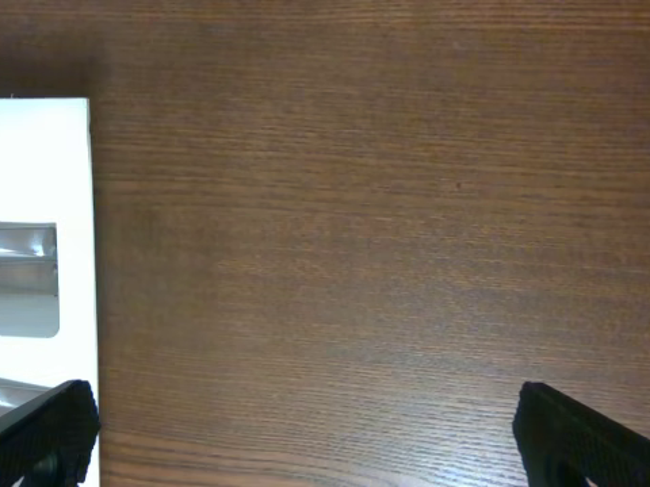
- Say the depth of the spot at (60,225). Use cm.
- 20.1 cm
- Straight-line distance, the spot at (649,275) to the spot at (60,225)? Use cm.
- 30.7 cm
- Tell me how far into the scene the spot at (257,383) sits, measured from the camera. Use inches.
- 10.1 in
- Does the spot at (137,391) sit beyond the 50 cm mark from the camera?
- nope
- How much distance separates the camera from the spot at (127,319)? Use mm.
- 256 mm
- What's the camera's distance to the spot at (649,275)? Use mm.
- 248 mm
